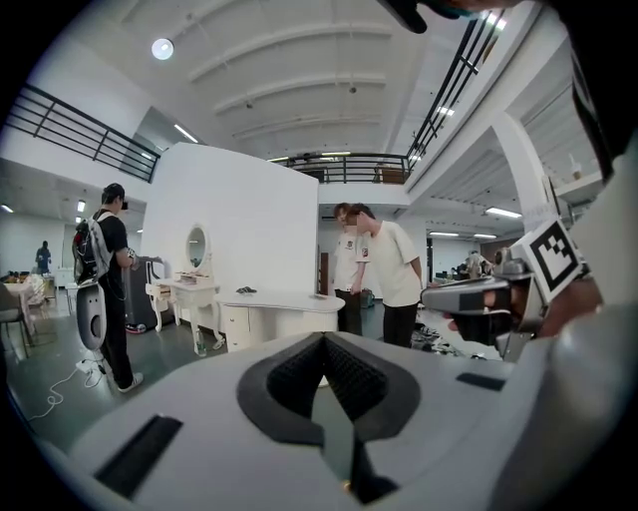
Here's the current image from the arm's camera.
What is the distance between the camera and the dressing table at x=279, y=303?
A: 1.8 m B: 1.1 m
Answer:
B: 1.1 m
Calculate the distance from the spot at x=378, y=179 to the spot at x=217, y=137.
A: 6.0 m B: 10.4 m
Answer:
A: 6.0 m
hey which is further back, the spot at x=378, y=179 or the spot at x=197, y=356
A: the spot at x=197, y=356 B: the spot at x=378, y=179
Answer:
B: the spot at x=378, y=179
